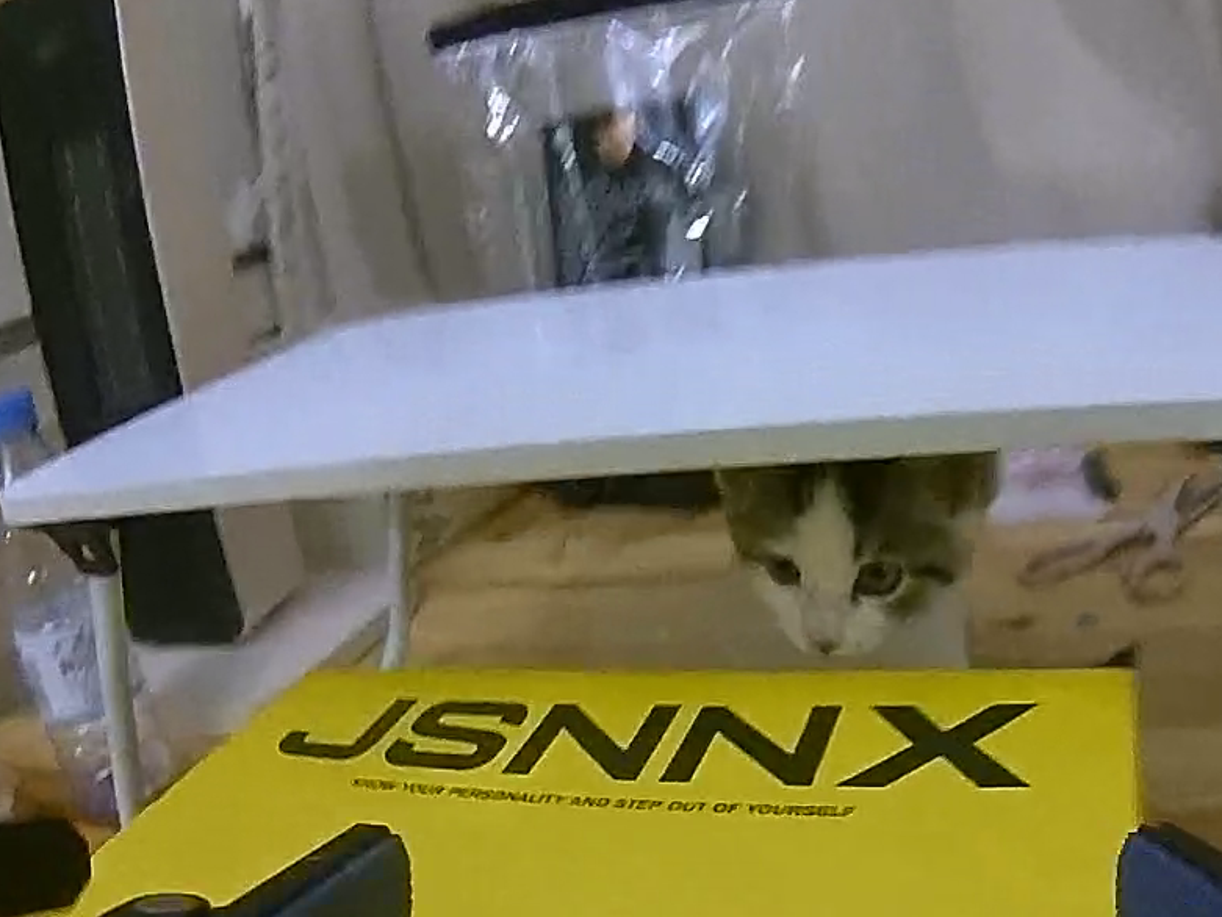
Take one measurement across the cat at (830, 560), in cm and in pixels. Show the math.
True size ≈ 6.7 cm
Endpoints: (746, 566), (969, 552)
Size in the image = √((969 - 746)² + (566 - 552)²) = 223 px
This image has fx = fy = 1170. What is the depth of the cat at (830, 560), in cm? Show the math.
Depth = focal length × true size / size in the image = 1170 × 6.7 / 223 = 35.2 cm
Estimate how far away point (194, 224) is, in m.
0.608
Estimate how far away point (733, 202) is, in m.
0.848
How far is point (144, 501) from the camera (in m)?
0.333
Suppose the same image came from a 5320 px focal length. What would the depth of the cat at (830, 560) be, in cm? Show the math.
Depth = focal length × true size / size in the image = 5320 × 6.7 / 223 = 159.8 cm
